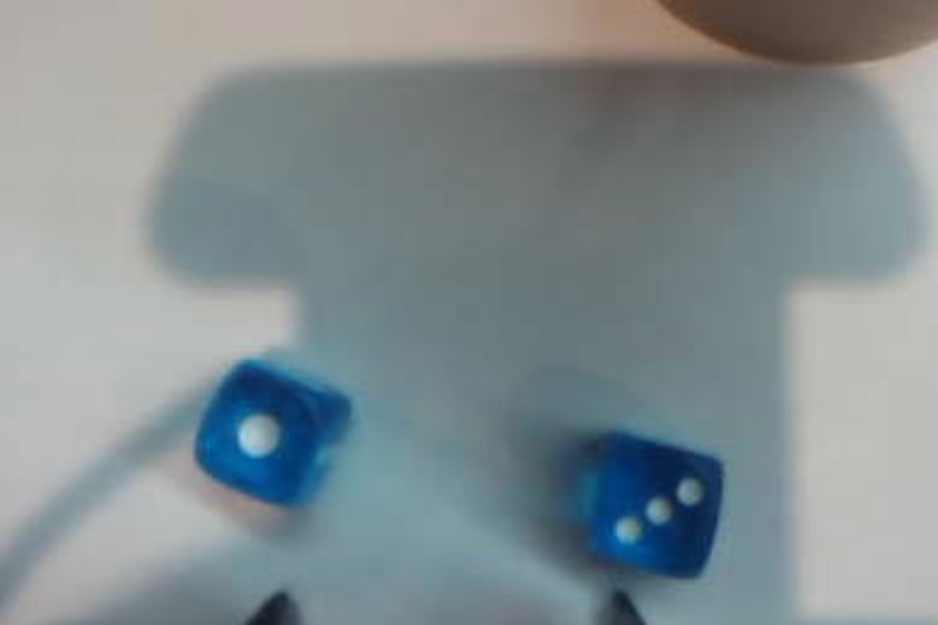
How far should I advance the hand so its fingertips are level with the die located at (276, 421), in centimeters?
1.6 centimeters.
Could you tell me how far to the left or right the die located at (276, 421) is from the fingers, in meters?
0.018 meters to the left.
